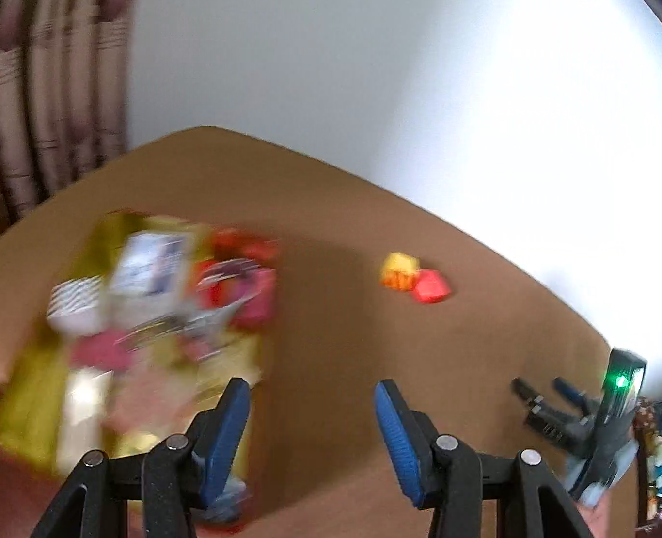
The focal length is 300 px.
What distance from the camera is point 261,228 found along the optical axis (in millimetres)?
357

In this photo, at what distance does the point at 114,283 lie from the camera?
0.19 m

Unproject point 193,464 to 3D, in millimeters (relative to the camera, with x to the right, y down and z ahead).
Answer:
(-36, 50, 60)

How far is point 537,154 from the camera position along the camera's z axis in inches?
16.75

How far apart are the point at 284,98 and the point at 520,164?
463 mm

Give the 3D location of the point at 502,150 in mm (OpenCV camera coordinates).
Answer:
(311, -223, 450)

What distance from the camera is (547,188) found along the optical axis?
0.45 m

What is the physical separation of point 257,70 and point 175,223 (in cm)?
43.9

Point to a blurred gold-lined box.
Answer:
(30, 396)

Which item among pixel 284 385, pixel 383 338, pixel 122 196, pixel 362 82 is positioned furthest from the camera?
pixel 362 82

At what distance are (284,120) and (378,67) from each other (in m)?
0.22

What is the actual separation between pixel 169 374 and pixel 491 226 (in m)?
0.59

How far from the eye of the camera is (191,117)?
0.60 meters

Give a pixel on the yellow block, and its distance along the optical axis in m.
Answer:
(397, 271), 0.337 m

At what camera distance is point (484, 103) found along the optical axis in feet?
1.36

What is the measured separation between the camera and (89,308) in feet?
0.49

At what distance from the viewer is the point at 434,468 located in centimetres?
6.3

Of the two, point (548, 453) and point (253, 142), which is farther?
point (253, 142)

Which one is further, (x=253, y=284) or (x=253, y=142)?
(x=253, y=142)
